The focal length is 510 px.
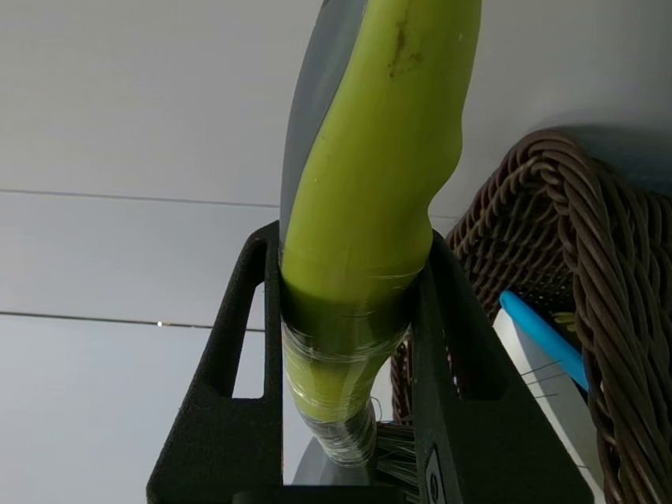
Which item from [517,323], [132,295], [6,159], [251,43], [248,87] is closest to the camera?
[251,43]

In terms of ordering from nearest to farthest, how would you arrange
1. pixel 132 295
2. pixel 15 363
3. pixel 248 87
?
pixel 248 87 < pixel 132 295 < pixel 15 363

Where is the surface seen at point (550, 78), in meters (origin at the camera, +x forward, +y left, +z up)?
(0.200, -0.080, 0.065)

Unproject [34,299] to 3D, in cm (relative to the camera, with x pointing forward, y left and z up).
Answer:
(48.1, 29.9, -4.7)

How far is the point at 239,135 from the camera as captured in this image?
0.231 meters

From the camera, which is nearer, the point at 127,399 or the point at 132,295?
the point at 132,295

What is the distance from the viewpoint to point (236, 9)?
6.60 inches

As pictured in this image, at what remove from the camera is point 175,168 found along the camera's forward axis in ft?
0.844

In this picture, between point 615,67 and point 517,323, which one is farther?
point 517,323

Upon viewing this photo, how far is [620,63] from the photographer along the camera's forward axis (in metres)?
0.191

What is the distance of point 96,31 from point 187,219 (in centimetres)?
14.9

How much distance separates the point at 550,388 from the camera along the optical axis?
27.1 cm

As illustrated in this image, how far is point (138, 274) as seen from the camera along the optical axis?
412 millimetres

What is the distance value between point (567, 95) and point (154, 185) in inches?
7.96

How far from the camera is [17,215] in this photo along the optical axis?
314mm

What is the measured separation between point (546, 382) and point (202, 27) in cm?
23.5

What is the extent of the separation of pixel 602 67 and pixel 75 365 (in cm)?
55.1

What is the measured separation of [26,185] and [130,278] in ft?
0.502

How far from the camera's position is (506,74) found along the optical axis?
20.0cm

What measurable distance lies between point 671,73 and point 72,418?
59.2 centimetres

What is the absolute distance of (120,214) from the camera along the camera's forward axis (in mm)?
310

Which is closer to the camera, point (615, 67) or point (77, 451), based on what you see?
point (615, 67)

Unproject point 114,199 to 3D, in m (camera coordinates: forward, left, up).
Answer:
(0.292, 0.131, 0.031)
